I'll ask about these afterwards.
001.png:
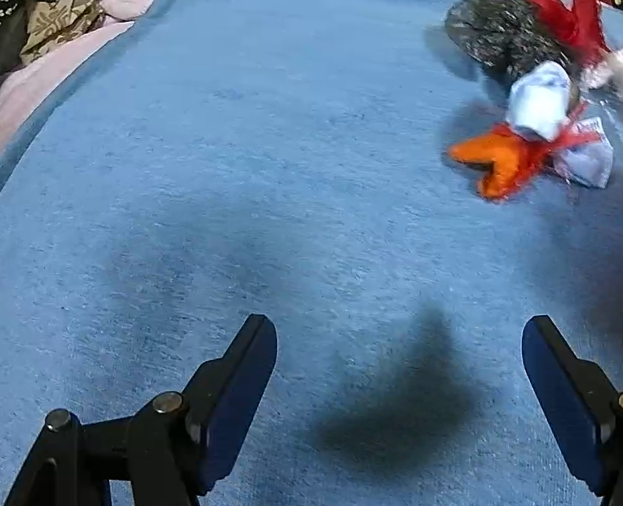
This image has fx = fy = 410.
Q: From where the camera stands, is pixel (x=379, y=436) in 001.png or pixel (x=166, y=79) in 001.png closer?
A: That would be pixel (x=379, y=436) in 001.png.
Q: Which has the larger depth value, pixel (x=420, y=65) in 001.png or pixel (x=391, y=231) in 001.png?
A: My answer is pixel (x=420, y=65) in 001.png.
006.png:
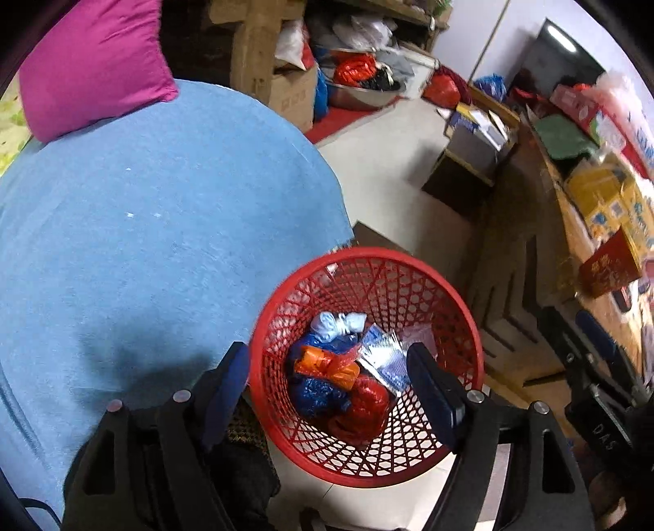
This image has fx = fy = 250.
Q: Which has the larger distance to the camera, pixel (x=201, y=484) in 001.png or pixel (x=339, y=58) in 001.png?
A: My answer is pixel (x=339, y=58) in 001.png.
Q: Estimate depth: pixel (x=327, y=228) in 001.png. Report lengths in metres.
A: Roughly 0.190 meters.
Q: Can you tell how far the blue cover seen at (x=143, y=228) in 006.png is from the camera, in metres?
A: I'd estimate 0.158 meters.
